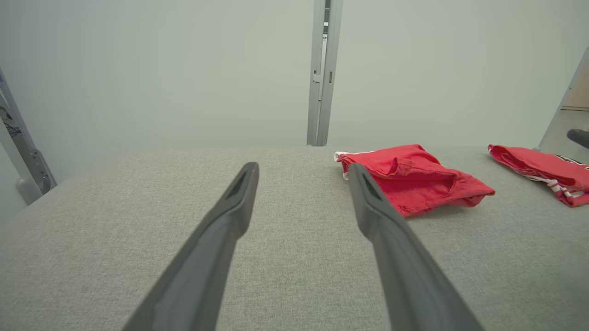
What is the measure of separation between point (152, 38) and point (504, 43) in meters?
1.138

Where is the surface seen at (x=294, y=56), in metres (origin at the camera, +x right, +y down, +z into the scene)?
(0.002, -0.320, 0.704)

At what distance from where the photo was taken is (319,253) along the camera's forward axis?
0.832ft

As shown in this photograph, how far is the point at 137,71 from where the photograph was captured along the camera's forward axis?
0.689 m

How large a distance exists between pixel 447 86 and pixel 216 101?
80.8 cm

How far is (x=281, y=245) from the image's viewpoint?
262mm

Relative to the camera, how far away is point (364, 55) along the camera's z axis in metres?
0.717

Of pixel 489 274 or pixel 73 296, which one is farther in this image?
pixel 489 274

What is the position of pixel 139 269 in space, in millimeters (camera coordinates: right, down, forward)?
(-165, 119, 231)

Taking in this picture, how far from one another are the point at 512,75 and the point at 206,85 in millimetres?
1080

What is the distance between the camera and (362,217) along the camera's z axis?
0.088 meters

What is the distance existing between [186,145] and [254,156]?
1.572 ft

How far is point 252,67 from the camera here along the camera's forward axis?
2.328ft

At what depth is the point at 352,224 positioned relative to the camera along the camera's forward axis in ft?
0.956

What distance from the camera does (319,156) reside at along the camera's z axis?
1.542 feet

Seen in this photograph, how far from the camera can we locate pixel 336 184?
0.371m

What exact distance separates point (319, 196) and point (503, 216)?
0.270 meters

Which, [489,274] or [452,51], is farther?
[452,51]

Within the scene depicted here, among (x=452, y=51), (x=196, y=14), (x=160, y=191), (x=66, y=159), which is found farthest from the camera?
(x=66, y=159)

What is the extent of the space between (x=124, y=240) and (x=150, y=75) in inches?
24.35

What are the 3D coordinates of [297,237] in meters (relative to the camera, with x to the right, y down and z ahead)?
(0.004, 0.097, 0.272)

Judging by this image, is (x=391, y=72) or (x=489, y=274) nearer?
(x=489, y=274)

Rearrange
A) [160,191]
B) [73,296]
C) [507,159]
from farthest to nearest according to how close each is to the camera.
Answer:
1. [507,159]
2. [160,191]
3. [73,296]
